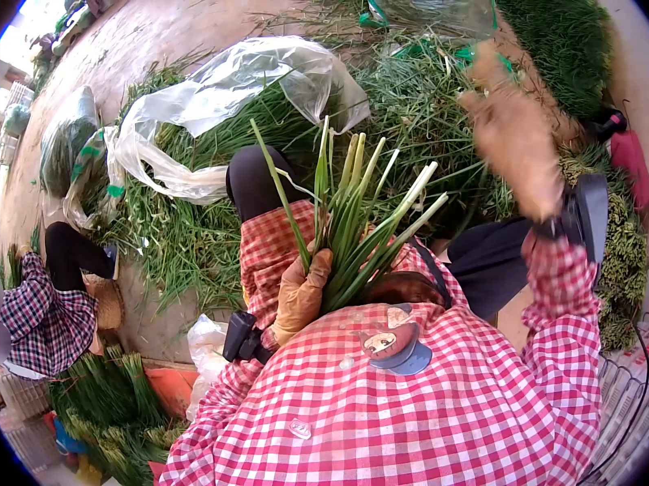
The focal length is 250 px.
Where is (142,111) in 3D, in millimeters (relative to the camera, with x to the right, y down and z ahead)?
(-411, -289, 392)

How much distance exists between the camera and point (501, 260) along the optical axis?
0.391m

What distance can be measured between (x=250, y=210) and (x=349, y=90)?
0.389 meters

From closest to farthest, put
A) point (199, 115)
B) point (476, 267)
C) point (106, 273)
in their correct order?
point (476, 267) < point (199, 115) < point (106, 273)

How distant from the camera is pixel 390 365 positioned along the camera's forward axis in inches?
7.56

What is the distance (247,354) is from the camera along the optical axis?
0.949 ft

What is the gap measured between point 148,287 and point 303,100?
3.000 ft

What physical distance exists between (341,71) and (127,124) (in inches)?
20.26

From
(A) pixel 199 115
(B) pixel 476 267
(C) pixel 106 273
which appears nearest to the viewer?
(B) pixel 476 267

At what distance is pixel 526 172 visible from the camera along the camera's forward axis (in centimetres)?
14.4

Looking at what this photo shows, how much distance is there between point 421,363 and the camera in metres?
0.194

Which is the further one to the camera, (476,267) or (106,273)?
(106,273)

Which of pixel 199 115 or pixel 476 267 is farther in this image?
pixel 199 115

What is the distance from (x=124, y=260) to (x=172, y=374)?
1.768 feet

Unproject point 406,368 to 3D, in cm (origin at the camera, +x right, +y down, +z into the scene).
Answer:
(7.1, 11.0, 19.2)

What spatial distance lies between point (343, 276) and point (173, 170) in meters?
0.469

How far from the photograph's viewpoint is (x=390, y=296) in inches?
12.82

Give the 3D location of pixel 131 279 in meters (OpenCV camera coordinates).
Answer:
(-0.861, 0.170, 0.865)

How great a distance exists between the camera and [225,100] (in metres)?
0.537

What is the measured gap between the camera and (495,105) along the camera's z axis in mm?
144

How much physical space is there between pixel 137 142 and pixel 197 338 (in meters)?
0.620

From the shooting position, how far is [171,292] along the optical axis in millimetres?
818
